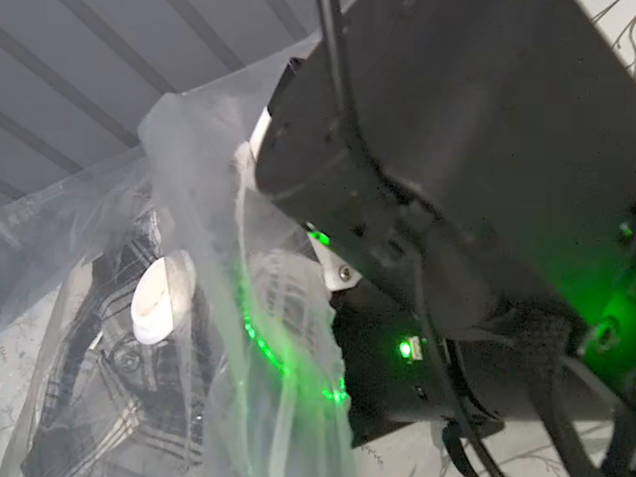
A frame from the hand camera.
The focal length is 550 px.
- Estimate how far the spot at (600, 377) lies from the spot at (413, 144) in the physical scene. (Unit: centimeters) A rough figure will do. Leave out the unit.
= 6
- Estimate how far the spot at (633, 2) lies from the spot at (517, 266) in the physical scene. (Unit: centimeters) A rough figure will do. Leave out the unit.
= 29
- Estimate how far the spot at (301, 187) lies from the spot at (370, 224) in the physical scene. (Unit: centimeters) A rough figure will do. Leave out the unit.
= 2
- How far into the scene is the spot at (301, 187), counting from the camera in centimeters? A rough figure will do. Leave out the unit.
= 11
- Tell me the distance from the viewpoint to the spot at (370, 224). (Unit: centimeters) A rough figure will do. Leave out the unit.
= 10
